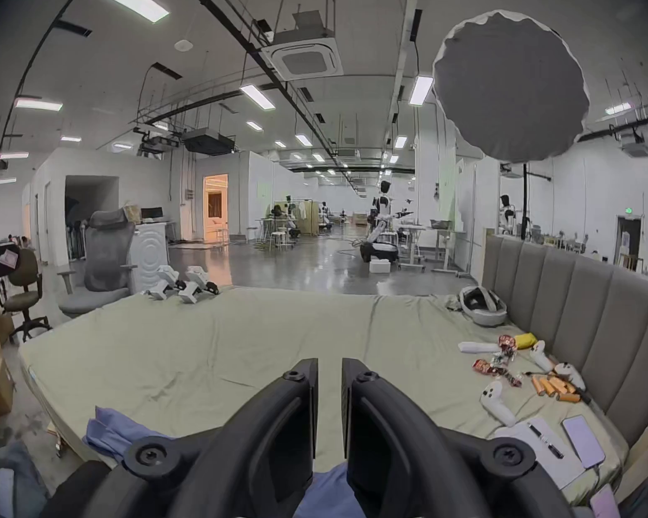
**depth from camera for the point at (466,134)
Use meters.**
Around 1.033 m.

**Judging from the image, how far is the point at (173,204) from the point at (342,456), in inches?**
Roughly 331.1 in in a straight line.

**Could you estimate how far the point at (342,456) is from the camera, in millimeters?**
Maybe 329 mm.

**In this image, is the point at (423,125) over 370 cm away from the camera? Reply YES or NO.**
YES

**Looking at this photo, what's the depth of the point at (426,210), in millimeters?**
Depth: 5660 mm.

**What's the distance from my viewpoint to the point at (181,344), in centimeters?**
Roughly 67.4 cm.

